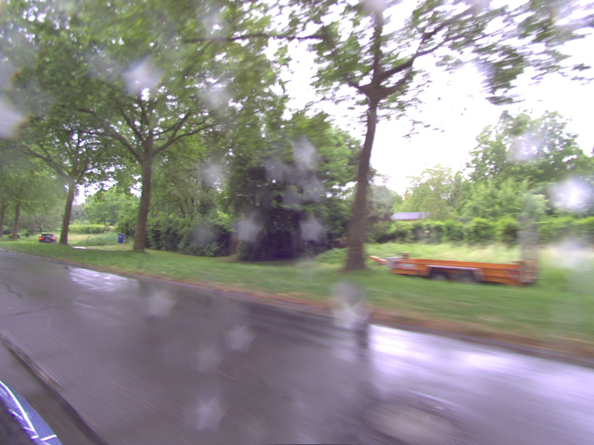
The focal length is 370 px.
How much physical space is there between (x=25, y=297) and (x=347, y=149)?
22.2 m

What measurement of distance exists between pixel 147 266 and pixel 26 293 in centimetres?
362

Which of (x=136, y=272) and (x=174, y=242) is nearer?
(x=136, y=272)

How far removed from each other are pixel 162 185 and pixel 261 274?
1459 inches

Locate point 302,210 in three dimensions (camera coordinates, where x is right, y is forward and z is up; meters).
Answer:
(0.31, 21.12, 0.68)

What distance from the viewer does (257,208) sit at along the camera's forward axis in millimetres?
24618

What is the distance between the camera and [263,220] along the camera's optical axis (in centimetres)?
2325

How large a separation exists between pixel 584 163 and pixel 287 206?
42.2 m

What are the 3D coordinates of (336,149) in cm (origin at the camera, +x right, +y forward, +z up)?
(269, 2483, 479)

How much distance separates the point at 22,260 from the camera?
1837cm

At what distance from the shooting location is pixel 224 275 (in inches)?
371

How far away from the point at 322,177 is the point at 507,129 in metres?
12.2

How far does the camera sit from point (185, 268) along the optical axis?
11.1 metres

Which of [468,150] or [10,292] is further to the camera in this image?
[468,150]

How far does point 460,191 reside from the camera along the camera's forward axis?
60.8m

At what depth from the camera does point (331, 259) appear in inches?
780

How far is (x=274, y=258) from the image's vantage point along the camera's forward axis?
25.5 m

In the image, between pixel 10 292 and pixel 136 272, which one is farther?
pixel 136 272

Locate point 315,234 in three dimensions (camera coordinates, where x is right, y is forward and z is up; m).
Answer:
(1.40, 27.80, -0.92)

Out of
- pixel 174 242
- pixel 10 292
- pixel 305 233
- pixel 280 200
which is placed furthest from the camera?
pixel 174 242

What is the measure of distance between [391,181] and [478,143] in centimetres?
2720

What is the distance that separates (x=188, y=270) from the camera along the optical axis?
1037 cm

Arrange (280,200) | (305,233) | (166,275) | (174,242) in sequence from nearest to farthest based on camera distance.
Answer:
(166,275) → (280,200) → (305,233) → (174,242)
